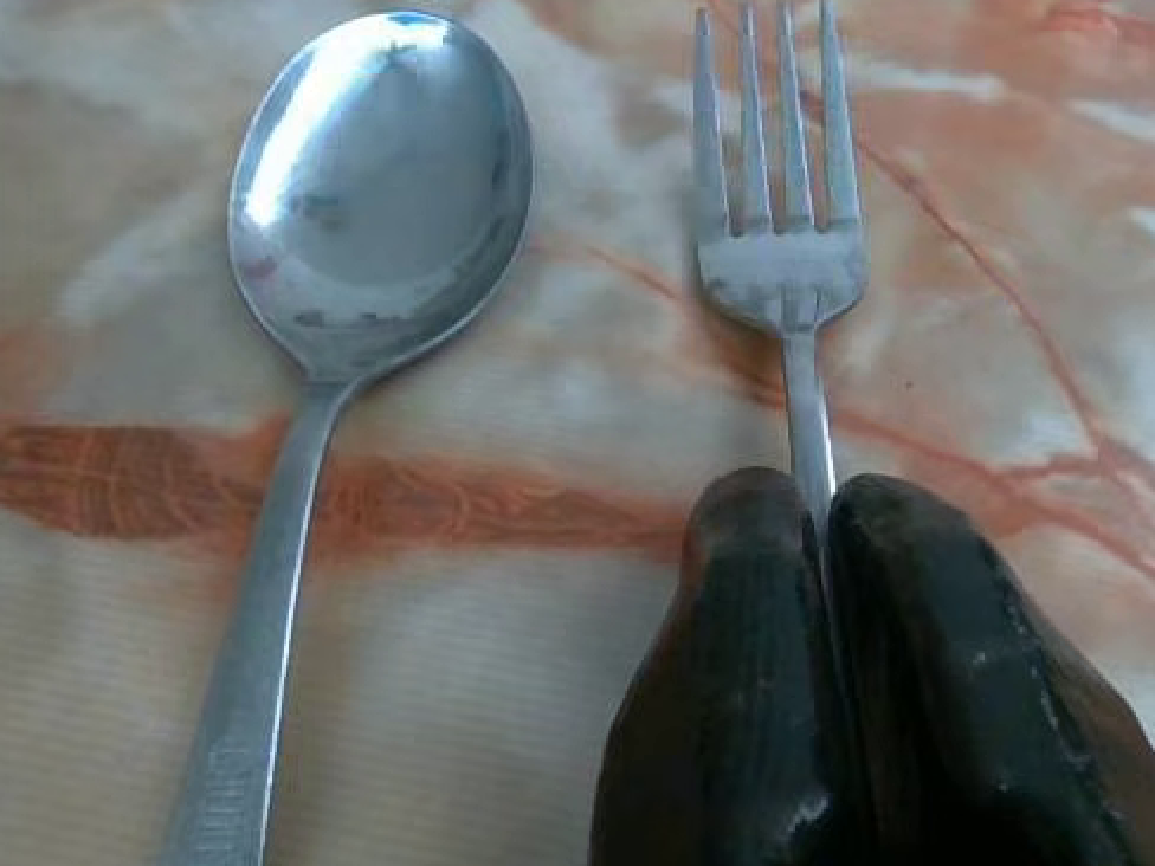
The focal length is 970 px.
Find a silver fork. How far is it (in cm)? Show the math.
Location: (784, 275)
Edge pixels: (701, 279), (864, 261)
Size in pixels = √((864 - 701)² + (279 - 261)²) = 164 px
True size ≈ 2.4 cm
Distance from the camera = focal length × true size / size in pixels = 970 × 2.4 / 164 = 14.2 cm
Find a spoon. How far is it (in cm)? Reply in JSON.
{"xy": [379, 190], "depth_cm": 13.4}
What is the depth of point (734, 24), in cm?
18.1
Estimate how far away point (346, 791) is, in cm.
9.4
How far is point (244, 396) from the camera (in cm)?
12.3
